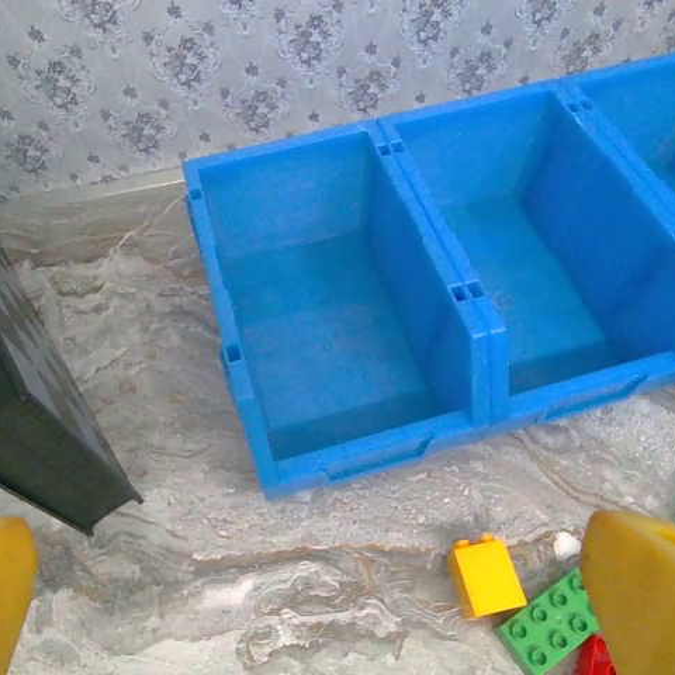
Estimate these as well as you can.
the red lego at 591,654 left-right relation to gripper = Right
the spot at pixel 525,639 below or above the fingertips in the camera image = Below
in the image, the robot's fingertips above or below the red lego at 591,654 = Above
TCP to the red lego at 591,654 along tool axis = 140 millimeters
